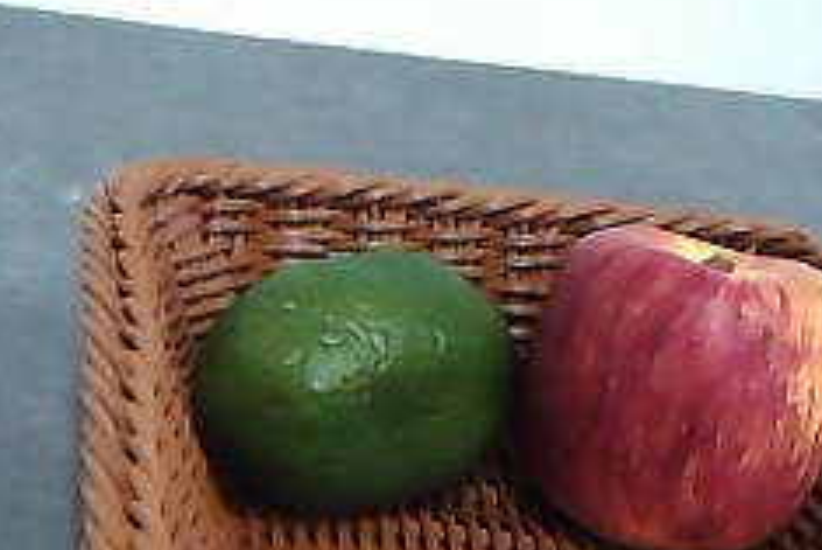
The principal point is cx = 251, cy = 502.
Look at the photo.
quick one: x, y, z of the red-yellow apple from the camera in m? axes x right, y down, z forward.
[0.092, -0.024, 0.333]

